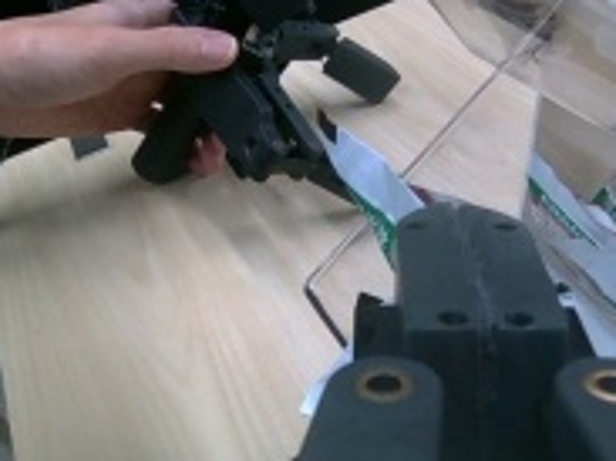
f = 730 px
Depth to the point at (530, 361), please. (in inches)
About 3.1 inches.
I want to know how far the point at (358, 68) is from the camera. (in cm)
That's 41.9 centimetres.
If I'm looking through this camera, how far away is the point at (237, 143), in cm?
I'd estimate 33.1 centimetres.
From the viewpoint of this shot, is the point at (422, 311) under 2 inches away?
no
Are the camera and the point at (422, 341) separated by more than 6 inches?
no
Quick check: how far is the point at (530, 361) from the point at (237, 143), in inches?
My estimate is 10.4 inches.
